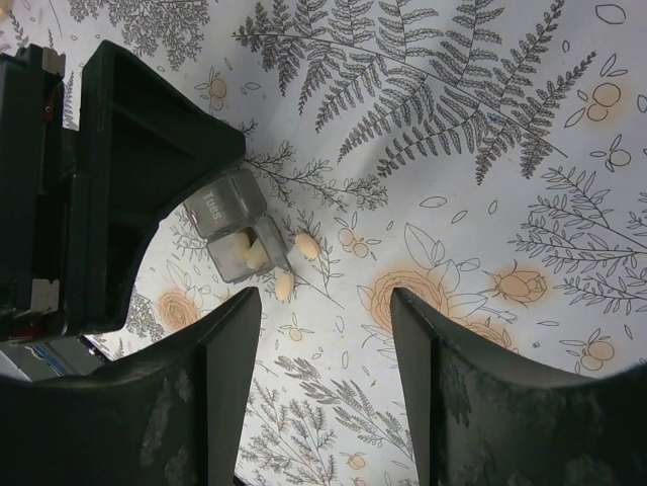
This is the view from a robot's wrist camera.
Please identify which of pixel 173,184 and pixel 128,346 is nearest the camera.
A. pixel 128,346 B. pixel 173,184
B

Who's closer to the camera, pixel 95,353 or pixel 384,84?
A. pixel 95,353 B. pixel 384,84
B

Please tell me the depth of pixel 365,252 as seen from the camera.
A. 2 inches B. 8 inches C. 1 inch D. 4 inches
B

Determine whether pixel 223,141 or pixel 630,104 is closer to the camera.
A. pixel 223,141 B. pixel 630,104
B

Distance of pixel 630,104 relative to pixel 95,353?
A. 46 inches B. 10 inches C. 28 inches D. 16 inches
D

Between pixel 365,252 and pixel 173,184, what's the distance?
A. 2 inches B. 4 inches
B

